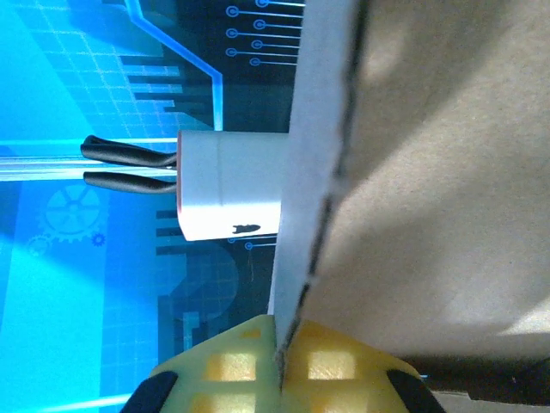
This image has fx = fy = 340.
From where the camera is, is the point at x=176, y=288 the more distant one compared to the point at x=188, y=93?
Yes.
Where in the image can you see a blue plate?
Not in frame.
